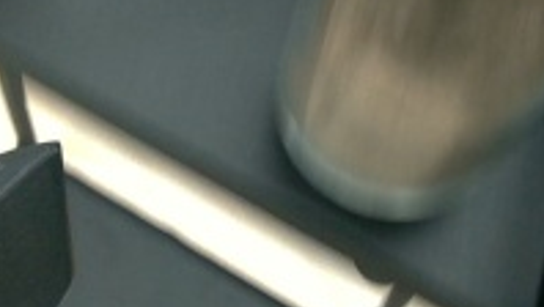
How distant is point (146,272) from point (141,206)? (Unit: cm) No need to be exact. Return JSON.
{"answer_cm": 6}
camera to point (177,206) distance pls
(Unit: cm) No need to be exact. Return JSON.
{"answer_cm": 53}
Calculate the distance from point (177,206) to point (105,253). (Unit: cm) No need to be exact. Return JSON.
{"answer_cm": 7}
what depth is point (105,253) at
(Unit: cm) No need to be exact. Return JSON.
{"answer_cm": 50}
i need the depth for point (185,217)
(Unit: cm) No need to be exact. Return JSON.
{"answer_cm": 53}
